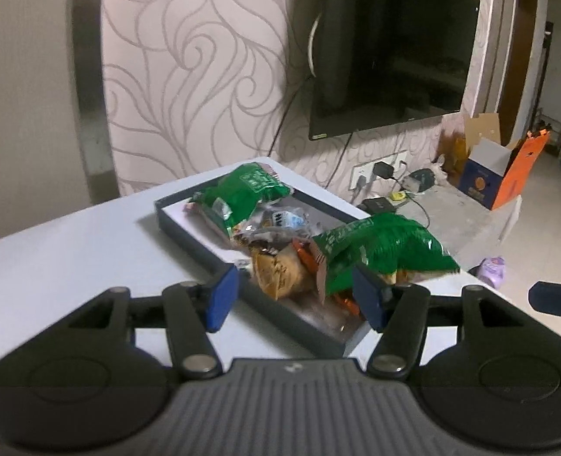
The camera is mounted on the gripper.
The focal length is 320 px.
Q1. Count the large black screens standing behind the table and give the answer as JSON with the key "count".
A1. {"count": 1}

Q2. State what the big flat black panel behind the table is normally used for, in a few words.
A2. Displaying video or images

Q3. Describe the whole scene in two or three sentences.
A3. A dark rectangular tray holding crumpled green, brown and grey packets sits on a white table, with black gripper parts in the foreground. Behind the table are a large black screen and a wall with a pale swirling pattern. Cables, an open cardboard box and other items can be seen on the right.

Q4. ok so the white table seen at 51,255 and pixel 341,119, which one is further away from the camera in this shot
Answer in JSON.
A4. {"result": "pixel 341,119"}

